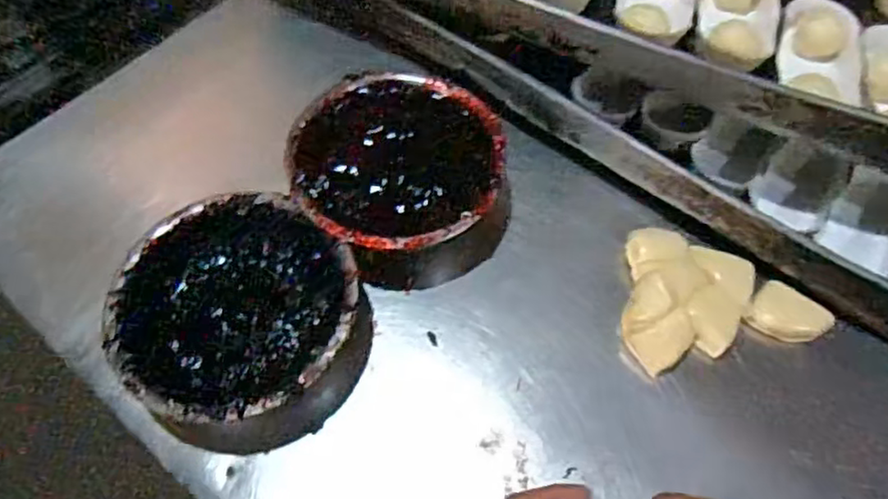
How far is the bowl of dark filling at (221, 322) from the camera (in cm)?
52.0
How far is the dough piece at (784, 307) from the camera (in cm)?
54.7
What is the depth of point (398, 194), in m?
0.548
